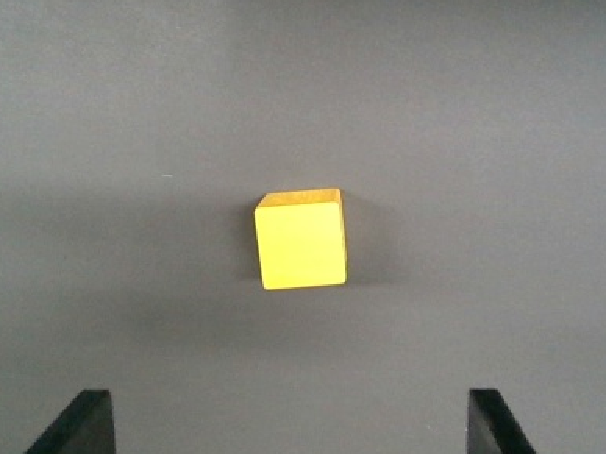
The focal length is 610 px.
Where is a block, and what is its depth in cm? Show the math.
Location: (299, 225)
Edge pixels: (258, 242), (344, 235)
Size in the image = √((344 - 258)² + (242 - 235)²) = 86 px
Real size ≈ 5.0 cm
Distance = focal length · real size / size in the image = 610 · 5.0 / 86 = 35.5 cm
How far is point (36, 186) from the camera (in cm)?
40.7
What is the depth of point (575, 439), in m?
0.423
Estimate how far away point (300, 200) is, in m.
0.367
